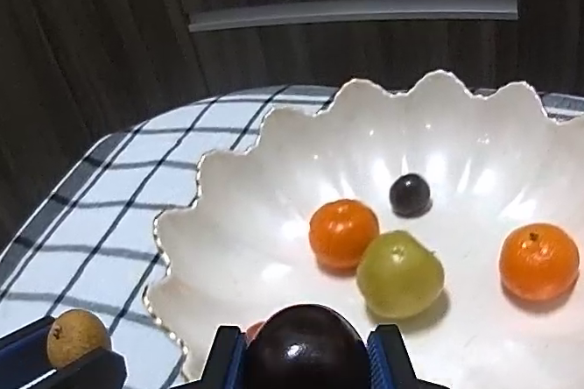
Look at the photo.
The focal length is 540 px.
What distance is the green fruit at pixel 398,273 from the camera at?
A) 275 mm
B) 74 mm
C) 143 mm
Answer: A
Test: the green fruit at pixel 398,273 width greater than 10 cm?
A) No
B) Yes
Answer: A
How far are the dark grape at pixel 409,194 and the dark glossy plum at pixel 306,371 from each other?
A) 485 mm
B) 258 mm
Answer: B
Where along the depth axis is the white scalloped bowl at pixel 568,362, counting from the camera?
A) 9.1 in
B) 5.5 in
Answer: A
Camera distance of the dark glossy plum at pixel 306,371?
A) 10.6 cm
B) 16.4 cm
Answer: A
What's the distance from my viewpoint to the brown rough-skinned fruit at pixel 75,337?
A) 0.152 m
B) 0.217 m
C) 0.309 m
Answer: A
